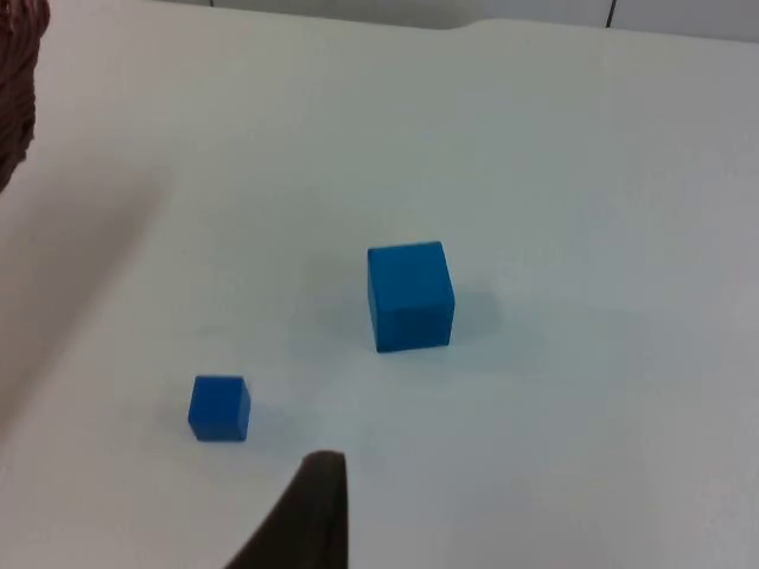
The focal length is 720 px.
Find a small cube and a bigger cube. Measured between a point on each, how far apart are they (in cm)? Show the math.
Small cube: at (219, 409), depth ≈ 41.9 cm
Bigger cube: at (412, 298), depth ≈ 44.1 cm
Difference in the image plane ≈ 13.0 cm
Depth difference = 44.1 - 41.9 = 2.2 cm
Straight-line distance = sqrt(difference in the image plane^2 + depth difference^2) = sqrt(13.0^2 + 2.2^2) = 13.2 cm
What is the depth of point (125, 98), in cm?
64.7
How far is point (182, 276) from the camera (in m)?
0.520
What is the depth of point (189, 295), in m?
0.510
